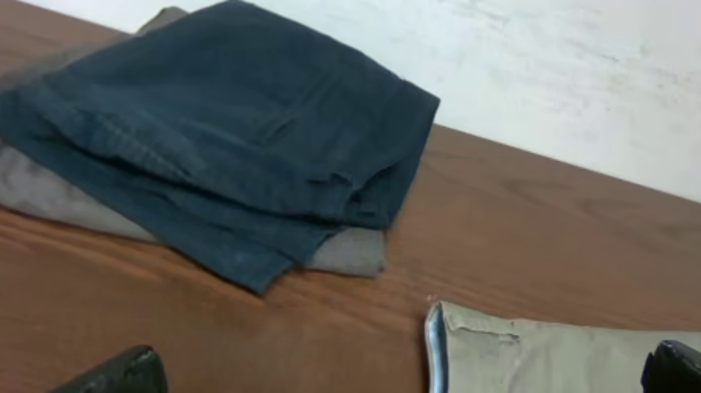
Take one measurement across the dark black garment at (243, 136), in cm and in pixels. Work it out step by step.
Real size ~ 27.5 cm
Endpoints: (102, 51), (390, 224)
Size in the image = sqrt((390 - 102)**2 + (224 - 51)**2) = 336 px
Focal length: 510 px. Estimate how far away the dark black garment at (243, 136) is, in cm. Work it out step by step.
Distance from the camera = focal length * real size / size in the image = 510 * 27.5 / 336 = 41.7 cm
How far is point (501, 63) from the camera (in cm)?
57.8
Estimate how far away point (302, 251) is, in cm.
33.0
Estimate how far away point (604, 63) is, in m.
0.576
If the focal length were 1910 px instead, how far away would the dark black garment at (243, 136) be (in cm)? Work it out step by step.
Distance from the camera = focal length * real size / size in the image = 1910 * 27.5 / 336 = 156.3 cm
